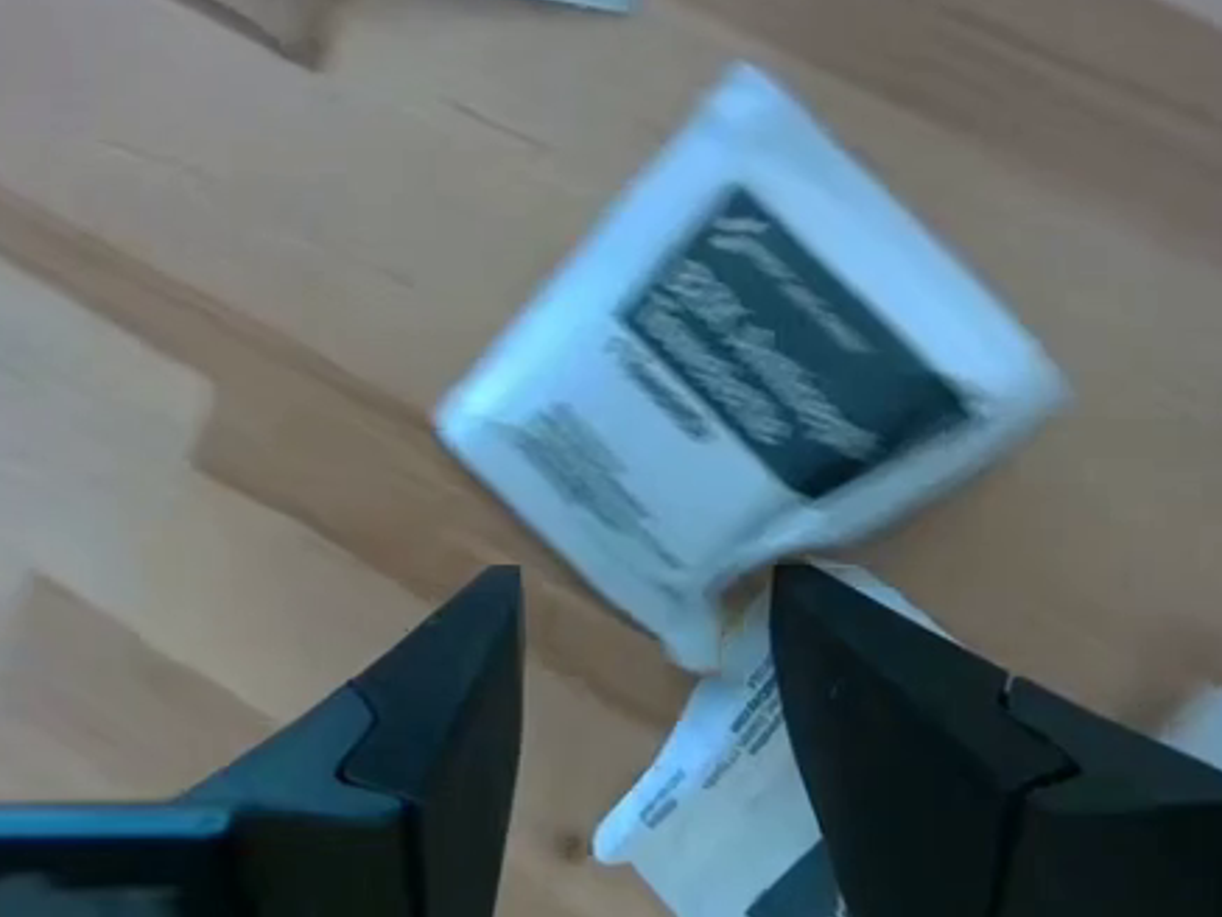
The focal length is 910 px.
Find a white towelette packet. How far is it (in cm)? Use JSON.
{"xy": [759, 376], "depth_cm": 10.5}
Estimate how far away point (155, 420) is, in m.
0.131
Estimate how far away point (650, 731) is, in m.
0.121
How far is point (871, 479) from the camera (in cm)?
10.4
